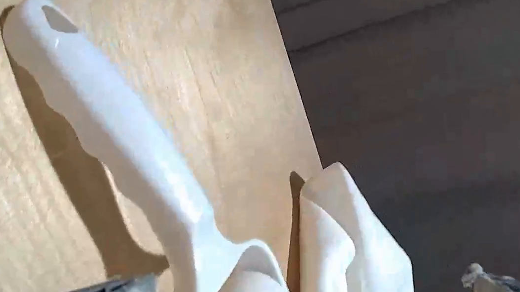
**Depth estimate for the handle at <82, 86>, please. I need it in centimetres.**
Approx. 16.0 cm.

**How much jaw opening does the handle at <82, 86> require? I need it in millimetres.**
Approx. 26 mm.

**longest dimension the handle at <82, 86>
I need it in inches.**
Approx. 4.0 in.

